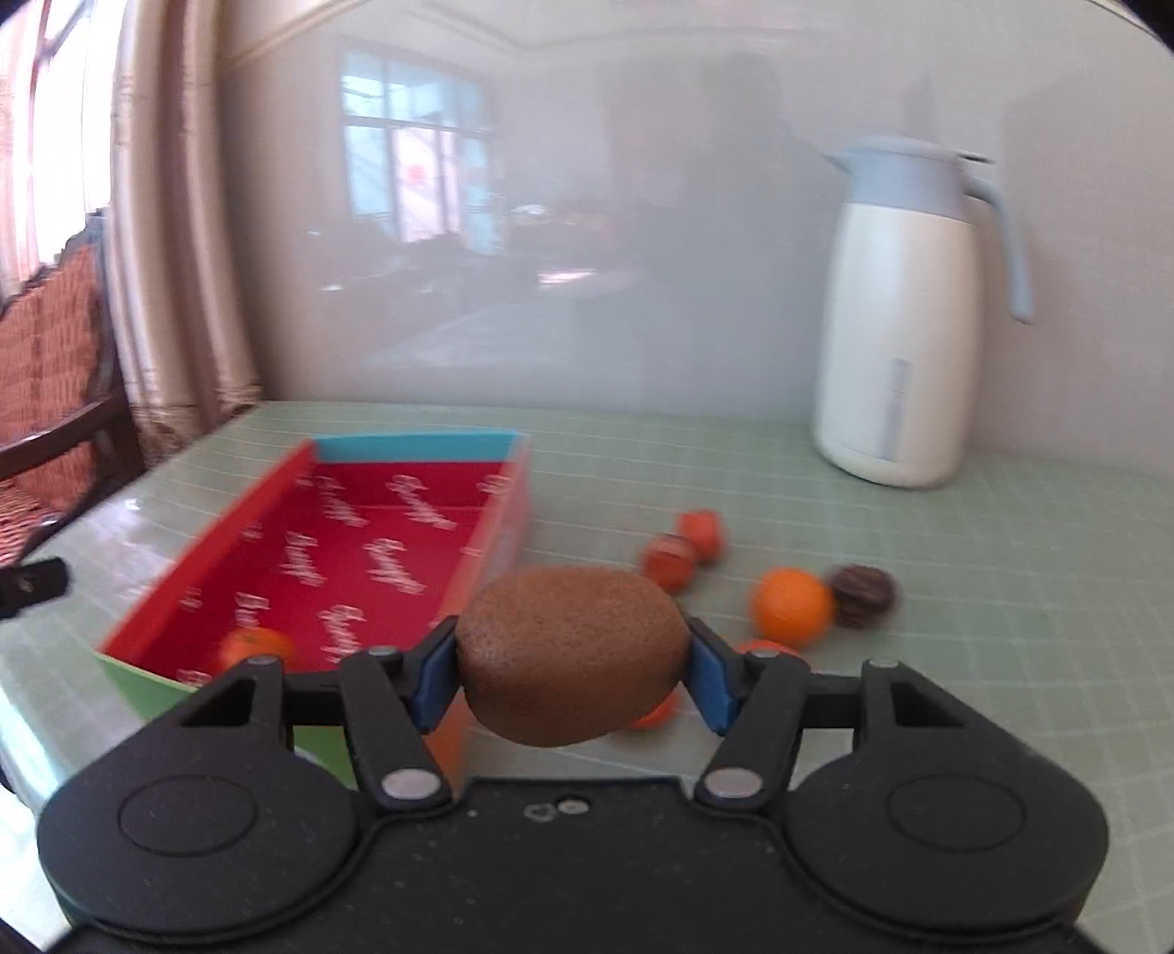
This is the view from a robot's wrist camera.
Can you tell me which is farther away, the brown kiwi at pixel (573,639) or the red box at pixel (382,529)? the red box
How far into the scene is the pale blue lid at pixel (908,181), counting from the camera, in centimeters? 28.0 centimeters
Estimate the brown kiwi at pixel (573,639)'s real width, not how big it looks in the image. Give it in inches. 1.9 inches
